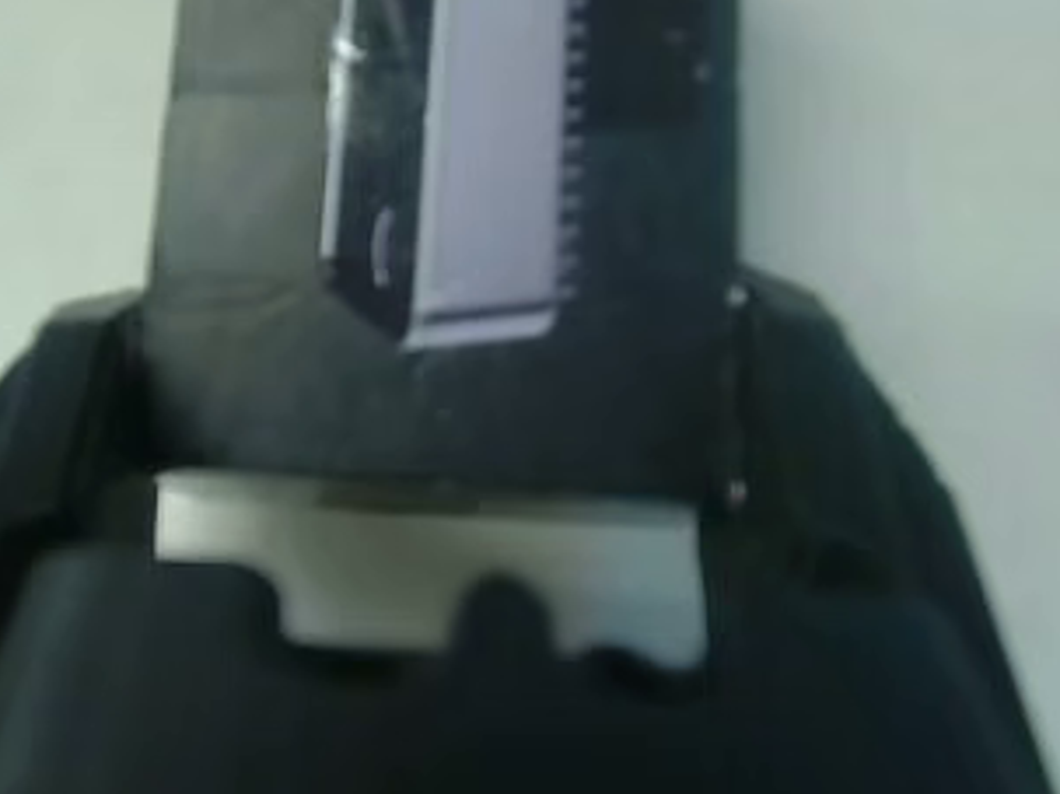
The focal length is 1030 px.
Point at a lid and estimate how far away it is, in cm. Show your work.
Position in the image: (453, 1)
Opposite edges: (179, 7), (731, 23)
Apparent span = √((731 − 179)² + (23 − 7)²) = 552 px
Actual span ≈ 5.5 cm
Depth = focal length × actual span / apparent span = 1030 × 5.5 / 552 = 10.3 cm
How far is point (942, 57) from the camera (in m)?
0.164
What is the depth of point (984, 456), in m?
0.134
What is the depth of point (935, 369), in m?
0.140
